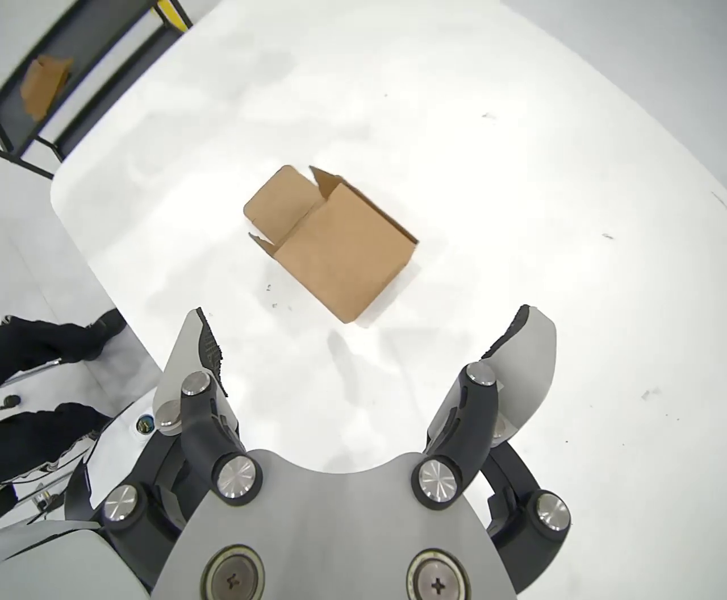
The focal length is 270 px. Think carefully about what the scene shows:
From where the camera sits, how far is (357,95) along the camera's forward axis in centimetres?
30.6

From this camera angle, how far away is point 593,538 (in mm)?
233

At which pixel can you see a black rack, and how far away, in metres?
[85, 61], 0.587 metres

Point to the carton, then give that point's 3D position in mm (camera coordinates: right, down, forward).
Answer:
(331, 250), at (-13, -35, 212)

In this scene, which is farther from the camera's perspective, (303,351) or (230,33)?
(230,33)

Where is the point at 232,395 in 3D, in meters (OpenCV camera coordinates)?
(-0.125, 0.107, 0.297)

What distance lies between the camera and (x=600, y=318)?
0.828 feet

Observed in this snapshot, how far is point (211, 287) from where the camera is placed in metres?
0.311

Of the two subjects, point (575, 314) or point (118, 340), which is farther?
point (118, 340)

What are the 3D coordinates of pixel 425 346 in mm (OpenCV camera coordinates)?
(77, 52, 274)

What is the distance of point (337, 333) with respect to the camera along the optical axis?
0.287 m

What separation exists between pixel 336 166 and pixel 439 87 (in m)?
0.151

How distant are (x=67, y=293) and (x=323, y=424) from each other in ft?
4.584

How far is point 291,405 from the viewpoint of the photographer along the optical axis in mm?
288

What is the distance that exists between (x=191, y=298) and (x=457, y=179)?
324mm

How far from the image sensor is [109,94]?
0.757 m

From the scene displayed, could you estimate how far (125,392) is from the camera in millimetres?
956

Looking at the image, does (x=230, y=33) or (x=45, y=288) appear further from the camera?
(x=45, y=288)

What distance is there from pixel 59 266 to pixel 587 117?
5.595ft
